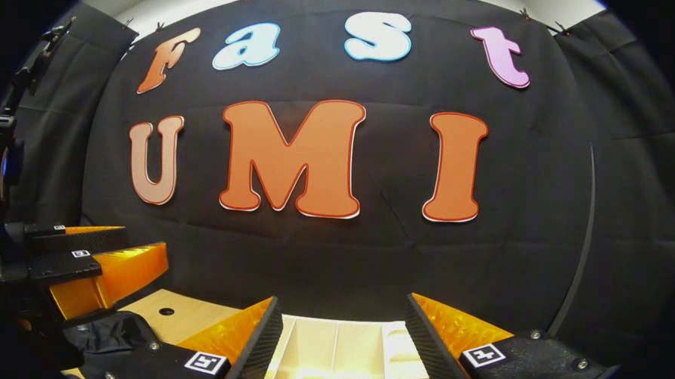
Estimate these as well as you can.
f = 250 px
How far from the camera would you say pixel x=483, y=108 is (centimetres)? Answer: about 55.2 centimetres
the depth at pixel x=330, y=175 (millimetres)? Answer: about 591 millimetres
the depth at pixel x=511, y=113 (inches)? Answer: about 21.5 inches
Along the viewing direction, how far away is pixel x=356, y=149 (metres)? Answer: about 0.583 metres
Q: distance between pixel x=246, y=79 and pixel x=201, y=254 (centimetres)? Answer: about 61.3 centimetres
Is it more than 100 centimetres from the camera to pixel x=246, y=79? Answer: nope
